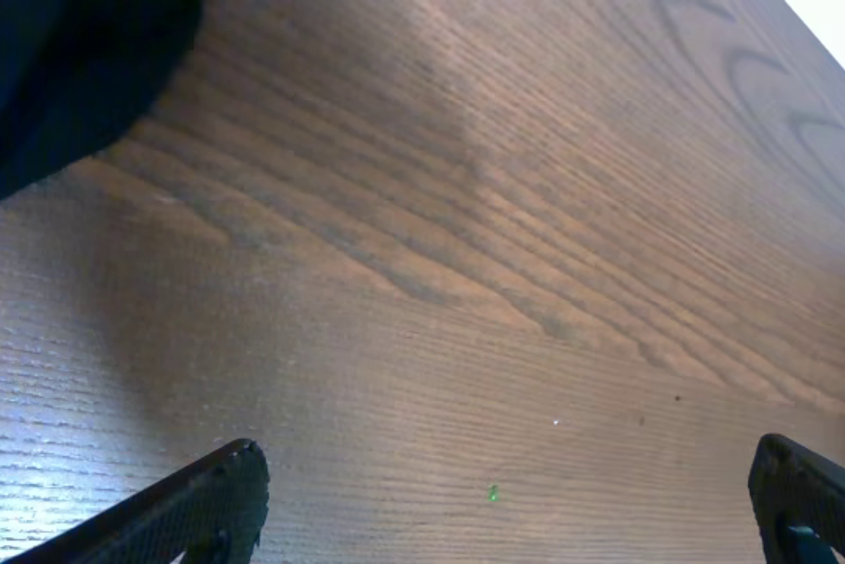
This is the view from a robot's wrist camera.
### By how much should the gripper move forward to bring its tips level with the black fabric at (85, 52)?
0.097m.

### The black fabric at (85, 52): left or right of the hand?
Left.

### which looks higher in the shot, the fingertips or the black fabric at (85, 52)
The black fabric at (85, 52).

